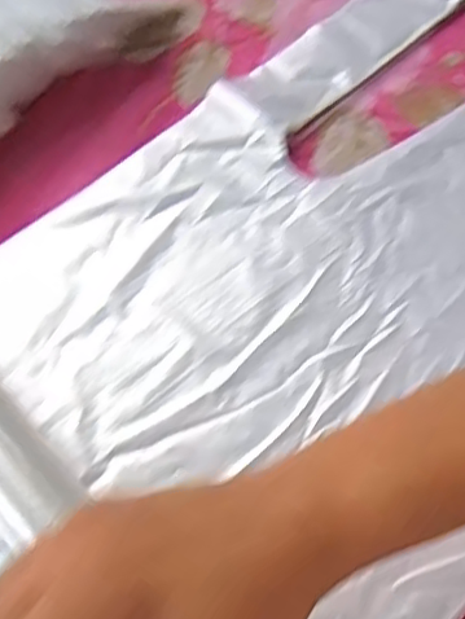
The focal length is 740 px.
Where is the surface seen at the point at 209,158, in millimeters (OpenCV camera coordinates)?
(-13, -89, 446)

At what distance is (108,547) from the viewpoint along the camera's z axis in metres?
0.22

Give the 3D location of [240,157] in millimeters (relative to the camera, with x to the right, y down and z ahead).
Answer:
(5, -90, 443)

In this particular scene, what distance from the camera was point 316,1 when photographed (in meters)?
0.50

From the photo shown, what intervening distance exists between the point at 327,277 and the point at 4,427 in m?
0.18

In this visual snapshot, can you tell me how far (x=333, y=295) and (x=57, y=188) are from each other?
0.18m

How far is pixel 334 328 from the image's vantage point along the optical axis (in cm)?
39.0

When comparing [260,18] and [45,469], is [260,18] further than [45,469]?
Yes

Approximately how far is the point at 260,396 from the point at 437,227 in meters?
0.14

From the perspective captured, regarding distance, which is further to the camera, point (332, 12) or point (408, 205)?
point (332, 12)

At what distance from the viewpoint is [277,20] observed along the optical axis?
19.44 inches

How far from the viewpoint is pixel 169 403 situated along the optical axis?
380 mm

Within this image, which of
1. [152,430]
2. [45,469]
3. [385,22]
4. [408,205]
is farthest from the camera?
[385,22]

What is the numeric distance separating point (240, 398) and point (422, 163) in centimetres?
17.7

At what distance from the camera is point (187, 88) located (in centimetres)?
47.3

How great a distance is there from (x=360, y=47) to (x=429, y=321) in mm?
196

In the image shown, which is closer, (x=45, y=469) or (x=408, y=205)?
(x=45, y=469)

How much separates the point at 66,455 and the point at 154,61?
0.26 metres

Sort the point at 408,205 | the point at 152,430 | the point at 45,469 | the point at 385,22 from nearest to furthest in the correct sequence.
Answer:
the point at 45,469, the point at 152,430, the point at 408,205, the point at 385,22

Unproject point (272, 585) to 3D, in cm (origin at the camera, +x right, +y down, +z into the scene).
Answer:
(1.2, 8.4, 22.2)

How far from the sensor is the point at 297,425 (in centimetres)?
36.9

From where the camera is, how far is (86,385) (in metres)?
0.39

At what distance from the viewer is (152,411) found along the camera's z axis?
0.38m
